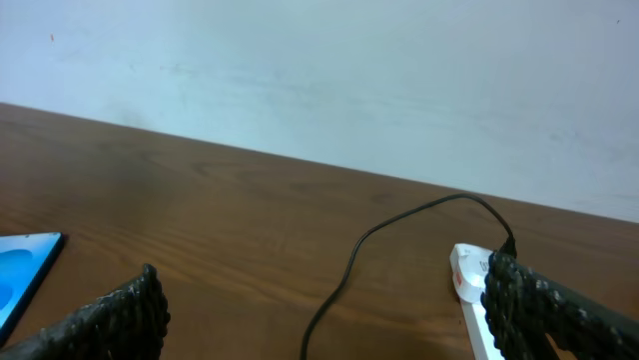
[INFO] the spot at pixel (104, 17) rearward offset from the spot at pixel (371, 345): 29.6 cm.
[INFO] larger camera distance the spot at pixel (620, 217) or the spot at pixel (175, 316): The spot at pixel (620, 217).
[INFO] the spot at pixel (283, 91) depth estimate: 60.8 cm.
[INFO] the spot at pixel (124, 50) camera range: 63.5 cm.
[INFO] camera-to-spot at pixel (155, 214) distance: 46.3 cm.
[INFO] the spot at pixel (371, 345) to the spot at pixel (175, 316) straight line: 19.9 cm.
